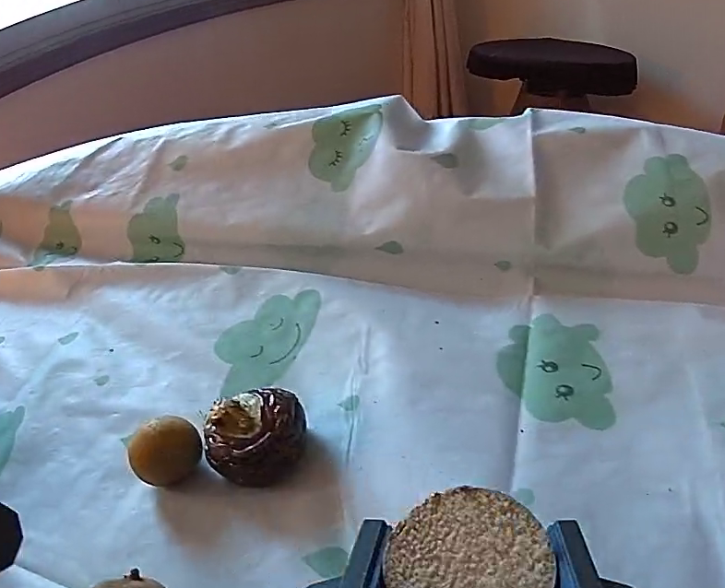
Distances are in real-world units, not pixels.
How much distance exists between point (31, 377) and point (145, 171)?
15.1cm

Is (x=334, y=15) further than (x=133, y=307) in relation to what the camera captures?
Yes

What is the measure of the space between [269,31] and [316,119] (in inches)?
59.66

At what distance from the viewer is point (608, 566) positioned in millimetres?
134

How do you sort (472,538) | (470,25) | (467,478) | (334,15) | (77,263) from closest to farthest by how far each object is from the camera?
(472,538) < (467,478) < (77,263) < (334,15) < (470,25)

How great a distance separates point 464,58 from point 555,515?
2.34 m

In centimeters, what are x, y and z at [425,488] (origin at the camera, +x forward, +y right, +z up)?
(16.8, 1.9, -6.0)

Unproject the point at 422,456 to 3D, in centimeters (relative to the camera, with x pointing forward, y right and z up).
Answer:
(17.9, 1.9, -5.3)

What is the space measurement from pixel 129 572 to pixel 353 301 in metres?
0.15

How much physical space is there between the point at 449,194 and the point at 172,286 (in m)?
0.15

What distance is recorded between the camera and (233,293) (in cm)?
28.1

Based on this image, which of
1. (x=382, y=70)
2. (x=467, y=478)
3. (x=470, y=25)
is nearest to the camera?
(x=467, y=478)

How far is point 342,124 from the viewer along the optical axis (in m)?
0.32

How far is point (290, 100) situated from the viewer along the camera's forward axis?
1778 mm

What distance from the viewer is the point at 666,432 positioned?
0.568 feet

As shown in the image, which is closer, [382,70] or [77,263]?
[77,263]

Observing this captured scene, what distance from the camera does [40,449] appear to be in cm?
21.3

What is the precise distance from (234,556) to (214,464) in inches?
1.31

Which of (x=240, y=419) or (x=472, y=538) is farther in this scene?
(x=240, y=419)

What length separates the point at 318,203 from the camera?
0.30 m

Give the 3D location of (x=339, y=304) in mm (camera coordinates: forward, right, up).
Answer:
(256, -10, -5)

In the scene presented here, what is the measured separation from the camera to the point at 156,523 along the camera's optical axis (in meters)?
0.17

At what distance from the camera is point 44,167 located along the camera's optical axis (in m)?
0.39
